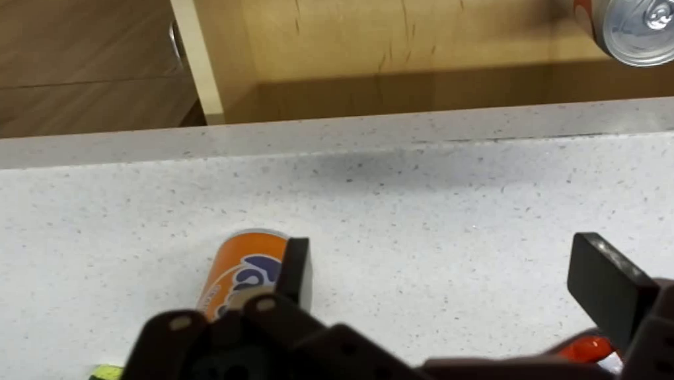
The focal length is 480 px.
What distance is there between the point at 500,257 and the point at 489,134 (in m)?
0.077

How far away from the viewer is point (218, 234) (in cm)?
27.6

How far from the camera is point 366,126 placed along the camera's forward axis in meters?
0.256

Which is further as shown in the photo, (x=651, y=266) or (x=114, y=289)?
(x=114, y=289)

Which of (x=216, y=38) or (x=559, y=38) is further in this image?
(x=559, y=38)

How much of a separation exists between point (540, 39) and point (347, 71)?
0.143m

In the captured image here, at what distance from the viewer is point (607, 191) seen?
0.241m

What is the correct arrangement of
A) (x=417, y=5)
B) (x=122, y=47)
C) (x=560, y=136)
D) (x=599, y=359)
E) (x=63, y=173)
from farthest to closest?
(x=122, y=47)
(x=417, y=5)
(x=599, y=359)
(x=63, y=173)
(x=560, y=136)

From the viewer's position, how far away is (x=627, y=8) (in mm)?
236

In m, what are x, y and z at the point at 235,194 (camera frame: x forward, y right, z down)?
(0.258, -0.054, 0.003)

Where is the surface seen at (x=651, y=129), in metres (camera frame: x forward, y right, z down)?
(0.223, 0.148, -0.028)

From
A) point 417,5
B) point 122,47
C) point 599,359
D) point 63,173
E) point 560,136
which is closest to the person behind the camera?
point 560,136

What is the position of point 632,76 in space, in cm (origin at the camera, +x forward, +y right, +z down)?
(36.0, 22.3, -8.6)

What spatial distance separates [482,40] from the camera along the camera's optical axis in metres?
0.354

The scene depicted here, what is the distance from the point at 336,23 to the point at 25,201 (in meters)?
0.230

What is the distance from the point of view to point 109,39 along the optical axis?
1.807 feet

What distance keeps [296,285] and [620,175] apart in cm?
18.8

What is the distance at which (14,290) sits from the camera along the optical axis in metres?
0.316

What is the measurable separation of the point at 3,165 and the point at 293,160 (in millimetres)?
158

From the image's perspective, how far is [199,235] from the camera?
277 mm

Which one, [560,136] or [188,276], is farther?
[188,276]

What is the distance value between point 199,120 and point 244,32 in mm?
72

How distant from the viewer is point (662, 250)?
260mm
